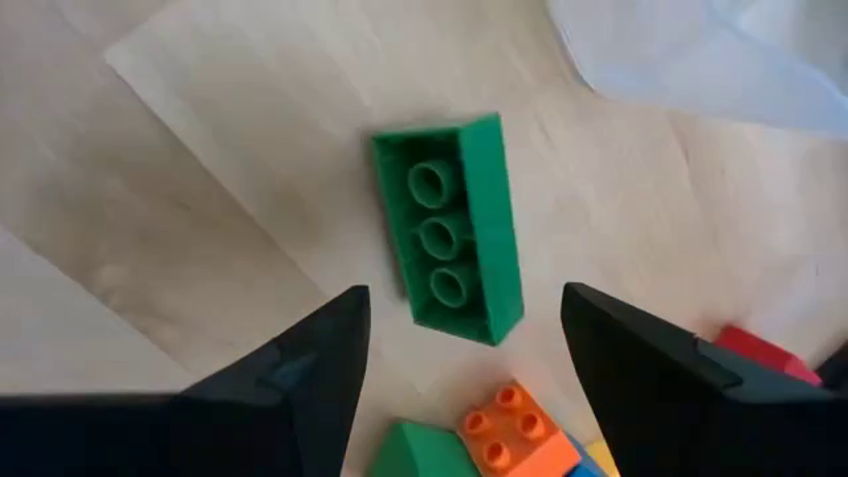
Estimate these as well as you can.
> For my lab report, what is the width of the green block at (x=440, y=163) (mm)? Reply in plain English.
The width of the green block at (x=440, y=163) is 36 millimeters.
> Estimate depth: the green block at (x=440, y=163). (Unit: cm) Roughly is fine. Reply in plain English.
The range from the camera to the green block at (x=440, y=163) is 11 centimeters.
